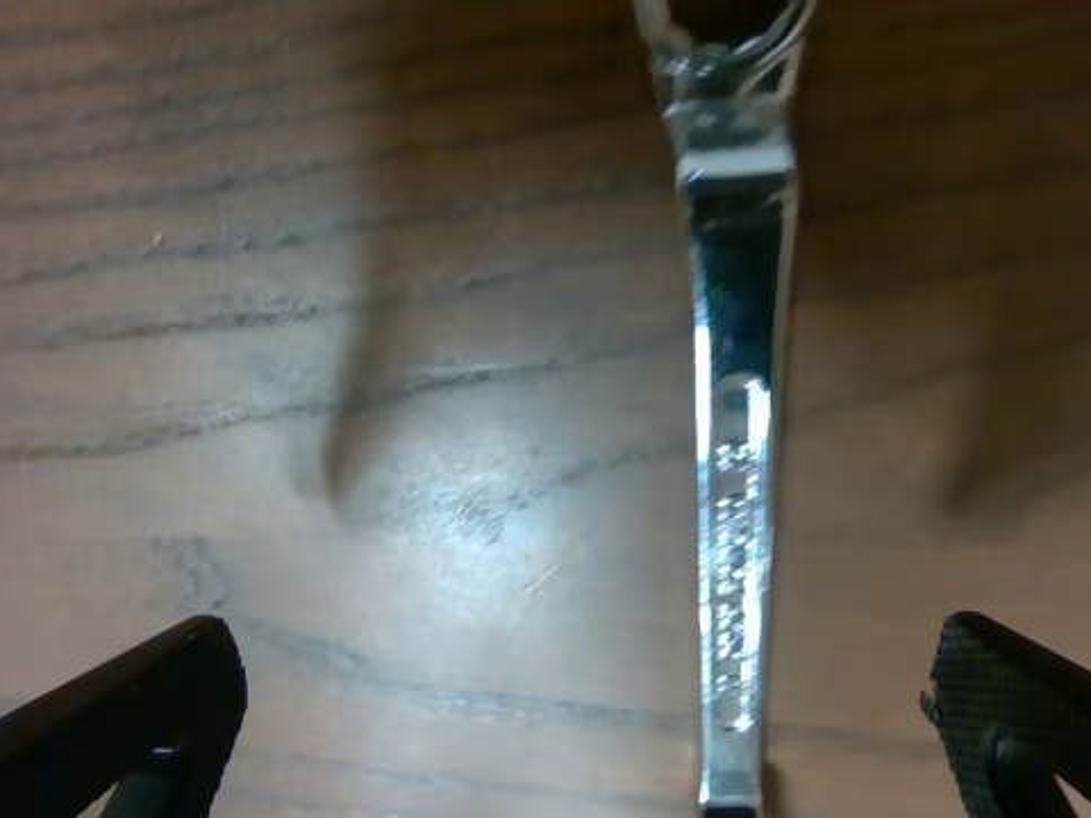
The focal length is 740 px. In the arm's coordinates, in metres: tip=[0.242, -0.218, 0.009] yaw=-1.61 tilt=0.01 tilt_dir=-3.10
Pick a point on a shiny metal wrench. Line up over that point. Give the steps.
Shiny metal wrench: at (723, 80)
Where the gripper would land: (572, 567)
Offset right in the picture ~ 0.015 m
Offset up in the picture ~ 0.071 m
Picture right, in the arm's axes = (cos(yaw), sin(yaw)) = (cos(-1.61), sin(-1.61)) = (-0.039, -0.999)
Picture up, in the arm's axes = (-sin(yaw), cos(yaw)) = (0.999, -0.039)
Move = offset right * picture right + offset up * picture up = 0.015 * (-0.039, -0.999) + 0.071 * (0.999, -0.039) = (0.070, -0.018) m
New position = tip + move = (0.242, -0.218) + (0.070, -0.018) = (0.312, -0.236) m
Length of the move = sqrt(0.070**2 + (-0.018)**2) = 0.072 m
Lined up to begin with (within 0.02 m)? 0.072 >= 0.02, so no
